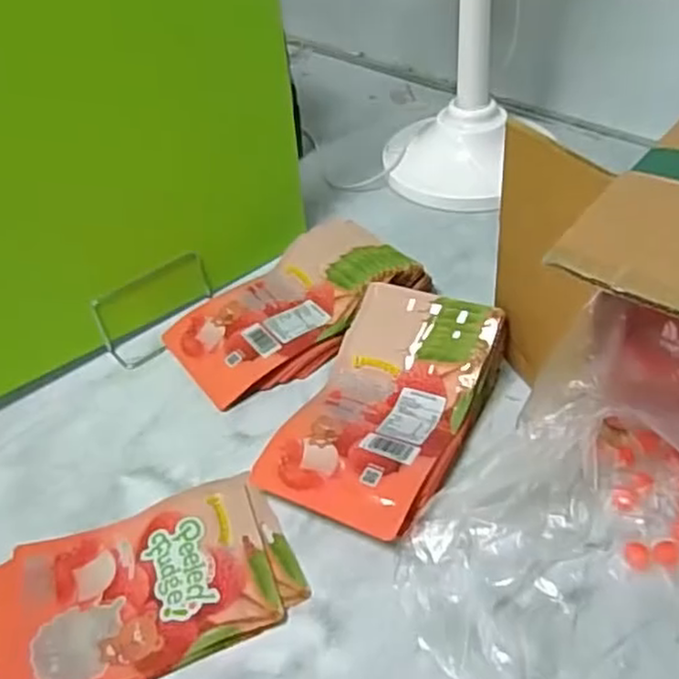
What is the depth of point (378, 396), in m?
0.681
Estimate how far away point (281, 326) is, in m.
0.829
